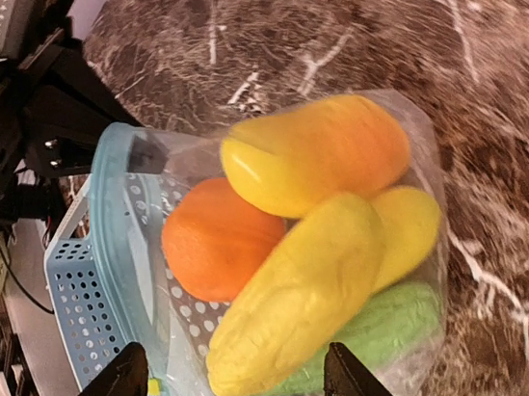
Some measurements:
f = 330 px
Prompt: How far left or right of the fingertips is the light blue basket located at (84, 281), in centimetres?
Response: It comes to 19.0 cm to the left.

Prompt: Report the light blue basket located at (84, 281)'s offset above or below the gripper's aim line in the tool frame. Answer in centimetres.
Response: You'd move 17.4 cm down.

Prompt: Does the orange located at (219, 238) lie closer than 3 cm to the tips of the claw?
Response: no

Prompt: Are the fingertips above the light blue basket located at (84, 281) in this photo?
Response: No.

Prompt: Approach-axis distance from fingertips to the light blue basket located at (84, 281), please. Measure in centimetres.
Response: 22.8 cm along the approach axis.

